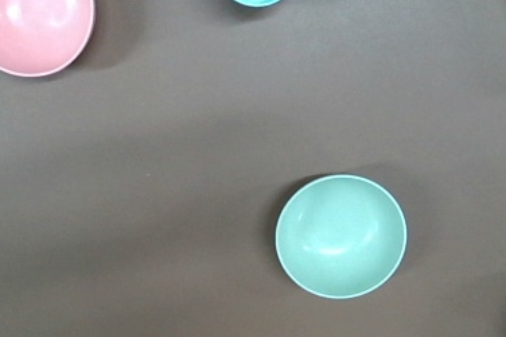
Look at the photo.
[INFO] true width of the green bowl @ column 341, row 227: 13.8 cm.
